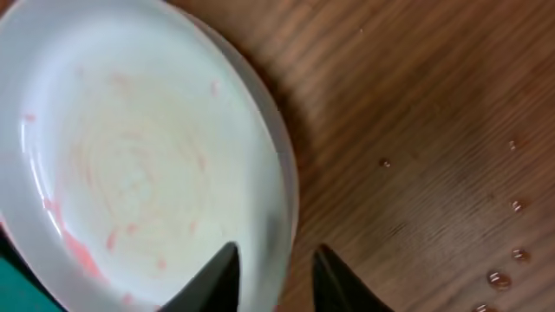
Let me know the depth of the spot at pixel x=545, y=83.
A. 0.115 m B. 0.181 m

A

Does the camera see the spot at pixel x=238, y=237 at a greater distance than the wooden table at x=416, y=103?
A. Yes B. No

A

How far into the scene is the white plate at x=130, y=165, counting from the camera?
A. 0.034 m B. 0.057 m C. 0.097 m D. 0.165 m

D

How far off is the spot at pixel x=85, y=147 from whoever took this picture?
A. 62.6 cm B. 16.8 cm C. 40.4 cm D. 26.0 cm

B

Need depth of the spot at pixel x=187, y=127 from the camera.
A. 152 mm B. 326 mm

A

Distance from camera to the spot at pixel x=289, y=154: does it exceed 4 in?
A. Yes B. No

A

